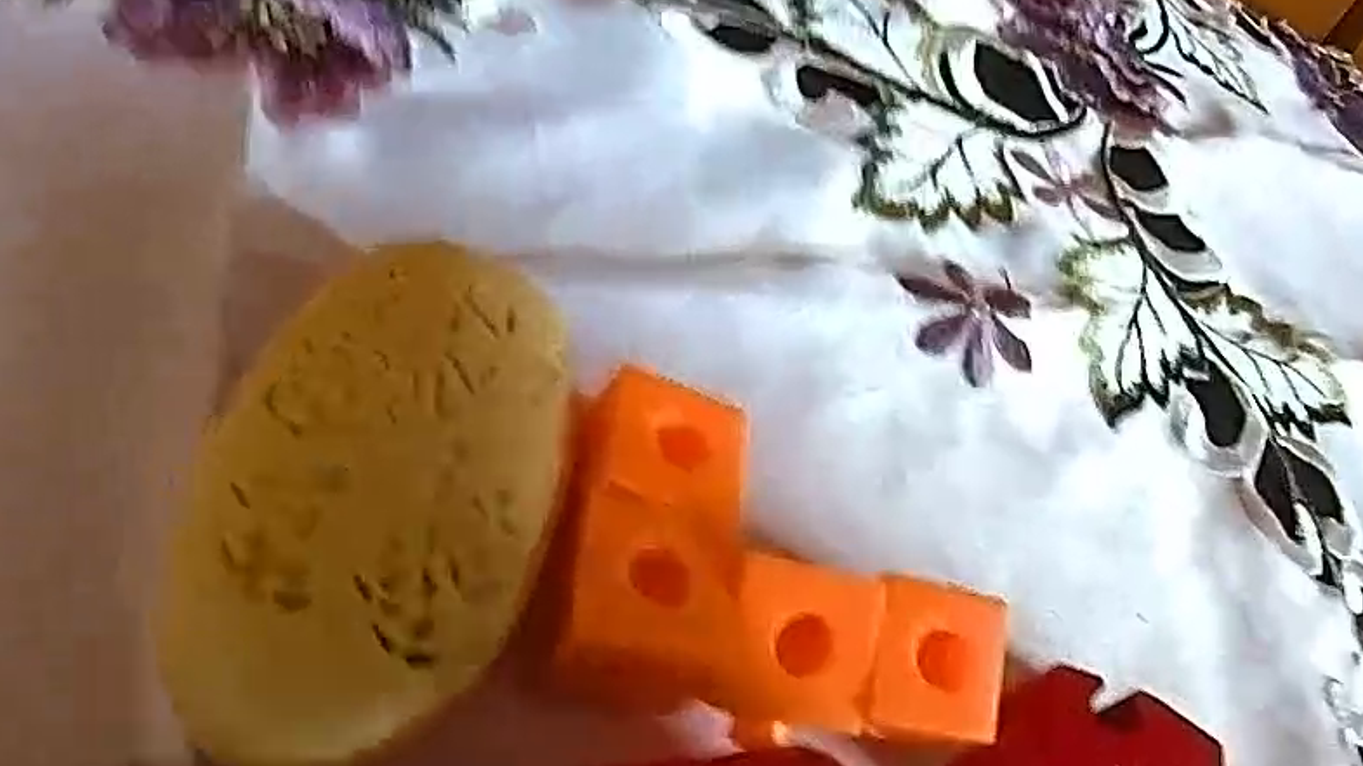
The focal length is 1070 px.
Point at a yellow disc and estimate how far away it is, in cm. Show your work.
Location: (375, 487)
Edge pixels: (196, 455), (532, 581)
Size in the image = √((532 − 196)² + (581 − 455)²) = 359 px
True size ≈ 4.2 cm
Distance = focal length × true size ÷ size in the image = 1070 × 4.2 ÷ 359 = 12.5 cm
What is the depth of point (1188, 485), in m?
0.182
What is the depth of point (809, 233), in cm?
18.6
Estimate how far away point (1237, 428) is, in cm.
19.2
